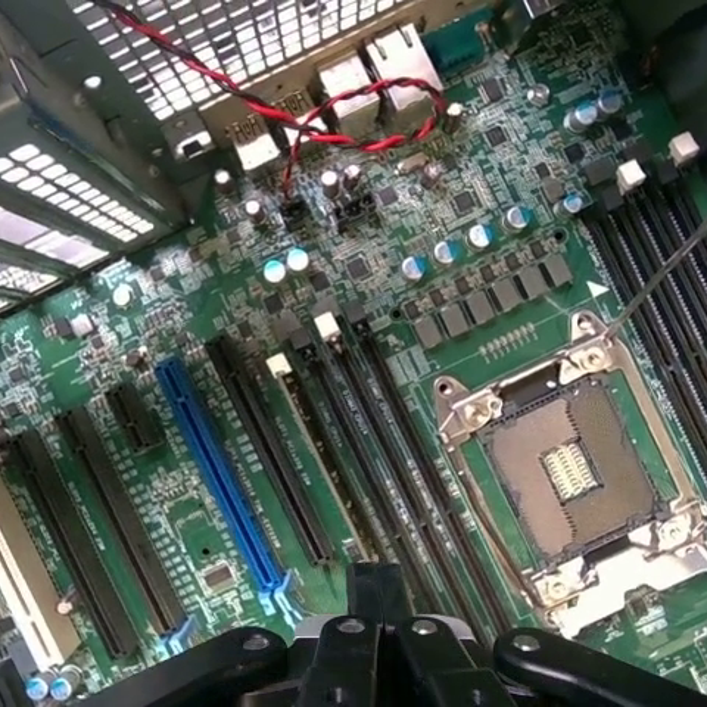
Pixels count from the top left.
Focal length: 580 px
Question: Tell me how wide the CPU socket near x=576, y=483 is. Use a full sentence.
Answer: To grasp the CPU socket near x=576, y=483, the gripper must open about 7.8 centimetres.

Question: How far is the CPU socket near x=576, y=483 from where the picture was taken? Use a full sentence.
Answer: From the lens, the CPU socket near x=576, y=483 is about 21.4 centimetres away.

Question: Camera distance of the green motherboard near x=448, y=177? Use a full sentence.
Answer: The distance between the lens and the green motherboard near x=448, y=177 is 21.5 centimetres.

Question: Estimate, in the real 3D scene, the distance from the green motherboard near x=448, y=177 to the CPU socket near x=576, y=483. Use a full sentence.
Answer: The straight-line distance between the green motherboard near x=448, y=177 and the CPU socket near x=576, y=483 is 12.3 centimetres.

